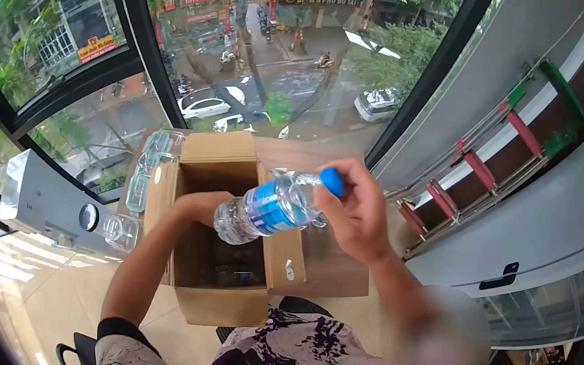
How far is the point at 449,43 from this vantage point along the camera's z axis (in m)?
0.570

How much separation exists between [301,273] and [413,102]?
92.0 cm

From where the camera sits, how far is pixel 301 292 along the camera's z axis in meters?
0.599

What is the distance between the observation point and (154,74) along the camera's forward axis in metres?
0.673

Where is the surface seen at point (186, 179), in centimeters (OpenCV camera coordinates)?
(-22.3, -0.2, 44.4)

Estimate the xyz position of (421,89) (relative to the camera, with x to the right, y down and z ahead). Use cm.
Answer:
(58.3, -40.7, 83.2)

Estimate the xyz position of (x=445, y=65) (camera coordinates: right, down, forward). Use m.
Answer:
(0.607, -0.447, 0.649)

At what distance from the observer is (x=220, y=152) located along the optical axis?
438 millimetres

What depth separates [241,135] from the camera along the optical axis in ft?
1.495

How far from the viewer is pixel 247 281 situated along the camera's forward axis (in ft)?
2.042

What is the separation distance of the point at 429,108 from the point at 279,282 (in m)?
0.913

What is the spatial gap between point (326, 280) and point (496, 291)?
61.3 centimetres

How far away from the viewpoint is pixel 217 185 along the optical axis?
505 millimetres

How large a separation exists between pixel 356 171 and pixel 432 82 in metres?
0.844

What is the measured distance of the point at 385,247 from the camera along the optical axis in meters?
0.239

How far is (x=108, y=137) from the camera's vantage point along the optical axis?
624.2 centimetres
